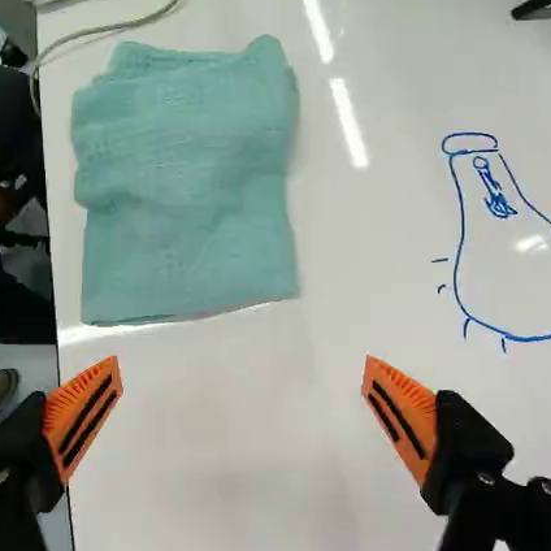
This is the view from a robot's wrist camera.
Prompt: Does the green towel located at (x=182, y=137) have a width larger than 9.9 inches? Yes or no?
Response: no

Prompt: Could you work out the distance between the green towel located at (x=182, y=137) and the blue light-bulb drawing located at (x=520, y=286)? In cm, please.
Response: roughly 27.5 centimetres

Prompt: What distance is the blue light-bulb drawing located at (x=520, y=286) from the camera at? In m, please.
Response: roughly 0.217 metres

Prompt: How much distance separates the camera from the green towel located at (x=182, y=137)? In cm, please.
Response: roughly 25.2 centimetres

